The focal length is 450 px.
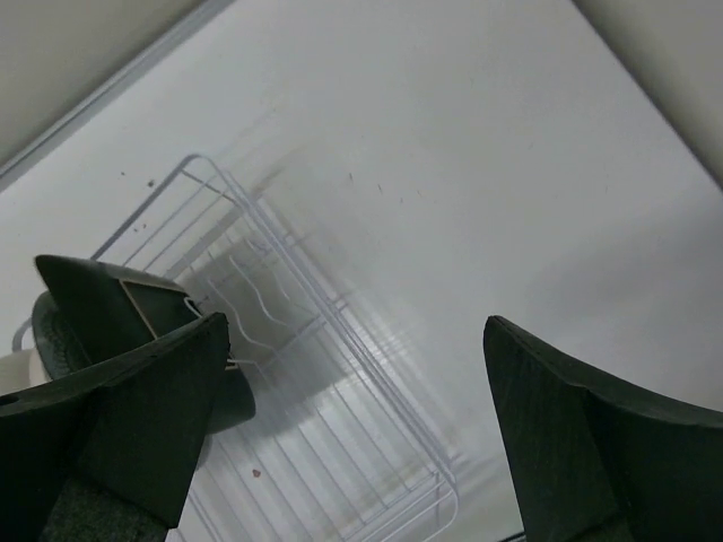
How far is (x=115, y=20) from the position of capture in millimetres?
562

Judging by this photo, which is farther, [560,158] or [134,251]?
[134,251]

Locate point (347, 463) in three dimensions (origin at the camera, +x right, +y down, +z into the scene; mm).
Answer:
(-26, 210, 473)

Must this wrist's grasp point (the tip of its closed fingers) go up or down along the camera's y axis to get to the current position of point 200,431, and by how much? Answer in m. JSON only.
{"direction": "down", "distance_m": 0.028}

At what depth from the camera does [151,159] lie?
1.896ft

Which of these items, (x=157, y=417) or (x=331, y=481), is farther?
(x=331, y=481)

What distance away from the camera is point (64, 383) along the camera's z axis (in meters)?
0.088

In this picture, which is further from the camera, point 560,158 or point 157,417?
point 560,158

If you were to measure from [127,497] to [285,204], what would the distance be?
44.9 centimetres

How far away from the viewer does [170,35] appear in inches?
23.18

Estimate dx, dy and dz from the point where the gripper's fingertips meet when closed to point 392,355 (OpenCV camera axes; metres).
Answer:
(0.028, 0.073, 0.321)

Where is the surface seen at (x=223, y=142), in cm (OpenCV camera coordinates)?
(-18.5, -15.6, 55.0)

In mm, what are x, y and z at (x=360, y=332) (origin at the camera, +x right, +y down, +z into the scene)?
(-11, 70, 482)

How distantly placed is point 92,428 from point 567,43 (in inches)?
20.21

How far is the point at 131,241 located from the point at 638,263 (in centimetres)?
58.9

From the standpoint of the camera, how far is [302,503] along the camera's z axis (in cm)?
48.3

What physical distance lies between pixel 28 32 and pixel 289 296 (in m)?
0.444

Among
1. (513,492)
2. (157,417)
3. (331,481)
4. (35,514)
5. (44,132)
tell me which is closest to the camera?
(35,514)

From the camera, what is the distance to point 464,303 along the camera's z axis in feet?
1.489

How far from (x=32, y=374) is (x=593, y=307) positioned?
0.501 metres

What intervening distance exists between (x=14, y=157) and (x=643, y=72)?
2.704 ft

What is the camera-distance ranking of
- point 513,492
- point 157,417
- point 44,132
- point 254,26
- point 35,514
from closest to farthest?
point 35,514
point 157,417
point 513,492
point 254,26
point 44,132

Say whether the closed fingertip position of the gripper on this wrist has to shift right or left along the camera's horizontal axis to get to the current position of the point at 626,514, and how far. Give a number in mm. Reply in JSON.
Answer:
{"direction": "right", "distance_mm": 45}

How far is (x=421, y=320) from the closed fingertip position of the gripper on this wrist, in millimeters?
323

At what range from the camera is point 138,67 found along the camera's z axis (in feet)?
1.963

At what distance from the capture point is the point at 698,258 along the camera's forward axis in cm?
40.0

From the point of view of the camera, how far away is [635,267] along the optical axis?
0.414 meters
